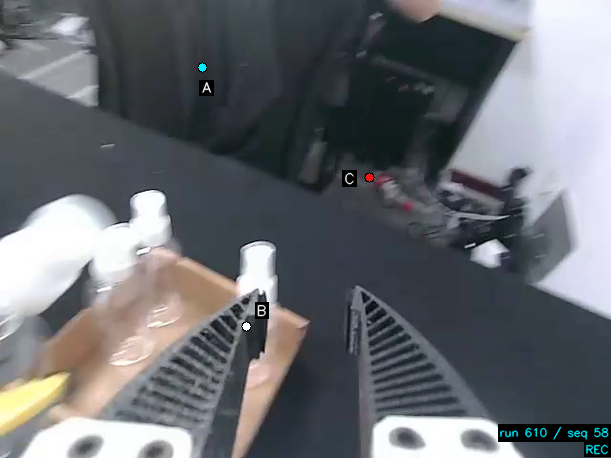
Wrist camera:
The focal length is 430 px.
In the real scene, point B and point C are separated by 147.1 centimeters, point to point.
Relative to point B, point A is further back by 57.4 centimeters.
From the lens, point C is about 154.7 centimeters away.
